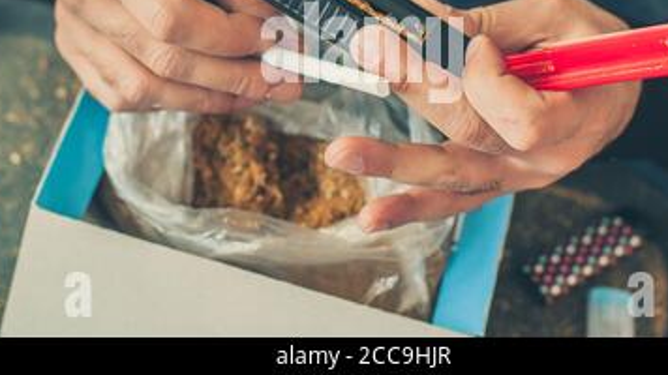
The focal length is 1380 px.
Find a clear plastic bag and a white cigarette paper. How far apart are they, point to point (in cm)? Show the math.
Clear plastic bag: pixel (263, 237), depth ~ 73.7 cm
White cigarette paper: pixel (327, 72), depth ~ 69.5 cm
Offset in the image plane ~ 9.5 cm
Depth offset = 73.7 - 69.5 = 4.2 cm
Straight-line distance = sqrt(offset in the image plane**2 + depth offset**2) = sqrt(9.5**2 + 4.2**2) = 10.4 cm
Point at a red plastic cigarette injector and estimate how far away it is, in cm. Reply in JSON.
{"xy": [659, 57], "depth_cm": 61.9}
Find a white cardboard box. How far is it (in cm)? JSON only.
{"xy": [197, 285], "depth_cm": 72.1}
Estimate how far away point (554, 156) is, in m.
0.739
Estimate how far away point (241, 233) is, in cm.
73.5
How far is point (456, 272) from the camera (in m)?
0.755
